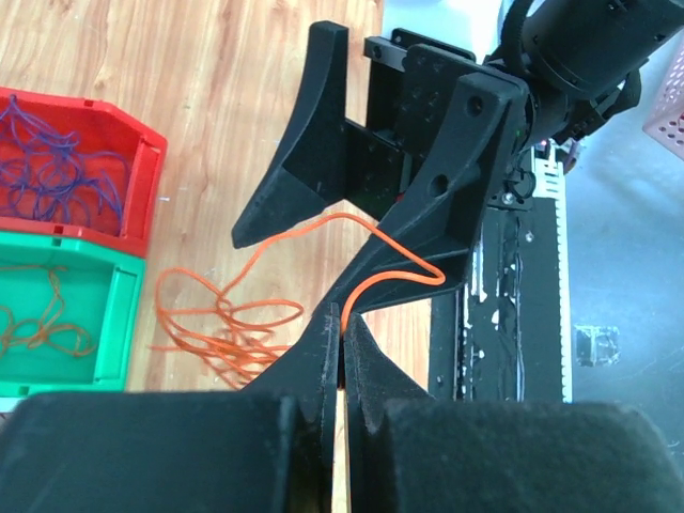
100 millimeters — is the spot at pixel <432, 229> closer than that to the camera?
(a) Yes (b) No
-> (b)
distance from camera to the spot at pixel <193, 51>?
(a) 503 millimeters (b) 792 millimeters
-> (a)
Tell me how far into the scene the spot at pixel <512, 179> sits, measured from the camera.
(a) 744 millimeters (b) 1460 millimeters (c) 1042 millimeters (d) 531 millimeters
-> (d)
